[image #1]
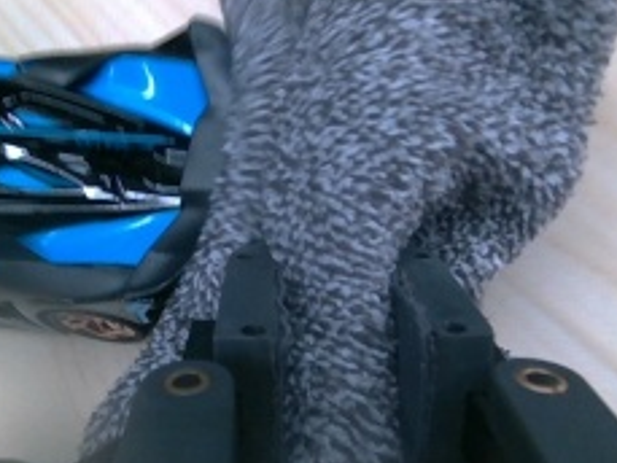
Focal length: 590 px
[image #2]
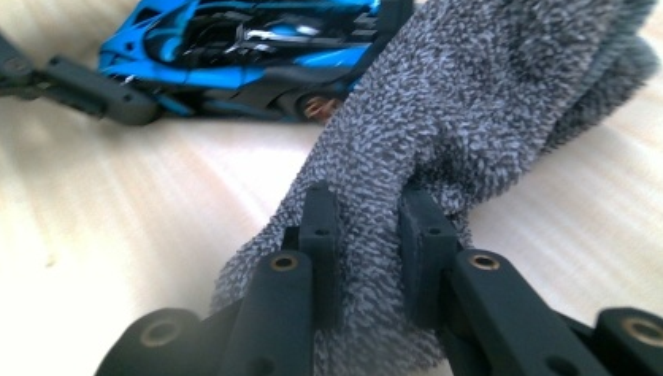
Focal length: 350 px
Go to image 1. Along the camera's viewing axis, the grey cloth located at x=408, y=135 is 0.09 m out.
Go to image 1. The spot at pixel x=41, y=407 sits 0.12 m from the camera.
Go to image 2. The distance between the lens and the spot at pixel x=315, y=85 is 0.13 m.
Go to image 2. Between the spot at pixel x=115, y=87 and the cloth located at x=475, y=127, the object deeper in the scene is the spot at pixel x=115, y=87.
